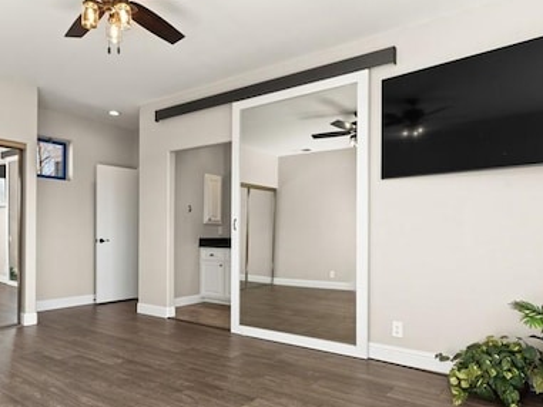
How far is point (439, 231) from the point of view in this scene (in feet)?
11.1

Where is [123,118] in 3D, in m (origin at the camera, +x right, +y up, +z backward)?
(-2.25, 1.26, -6.12)

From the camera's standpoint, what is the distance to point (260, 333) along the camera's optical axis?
423 cm

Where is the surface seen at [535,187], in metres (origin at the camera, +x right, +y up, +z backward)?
(1.79, 0.09, -3.08)

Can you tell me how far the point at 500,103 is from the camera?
10.3ft

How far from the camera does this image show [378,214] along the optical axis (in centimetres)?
367

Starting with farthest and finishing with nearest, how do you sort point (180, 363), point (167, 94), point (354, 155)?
point (167, 94)
point (354, 155)
point (180, 363)

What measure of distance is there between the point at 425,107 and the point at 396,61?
0.51 metres

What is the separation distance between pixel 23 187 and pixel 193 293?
2688 mm

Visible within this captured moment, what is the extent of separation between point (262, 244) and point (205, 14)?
2221 mm

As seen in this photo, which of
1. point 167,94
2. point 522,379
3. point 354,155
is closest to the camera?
point 522,379

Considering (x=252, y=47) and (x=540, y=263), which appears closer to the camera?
(x=540, y=263)

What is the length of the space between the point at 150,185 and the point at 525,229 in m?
4.08

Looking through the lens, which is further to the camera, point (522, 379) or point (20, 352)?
point (20, 352)

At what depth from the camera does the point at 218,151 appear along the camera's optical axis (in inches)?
229

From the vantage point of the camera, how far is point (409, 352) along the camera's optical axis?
11.2 feet

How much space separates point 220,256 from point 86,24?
12.1 ft

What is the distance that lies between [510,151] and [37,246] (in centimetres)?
537

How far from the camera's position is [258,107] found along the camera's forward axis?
4425mm

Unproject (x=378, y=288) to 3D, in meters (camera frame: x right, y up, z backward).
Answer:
(0.90, -0.74, -3.60)

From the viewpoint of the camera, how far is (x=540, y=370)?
8.74 ft

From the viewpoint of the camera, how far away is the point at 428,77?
348cm

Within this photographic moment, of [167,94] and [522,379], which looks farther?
[167,94]
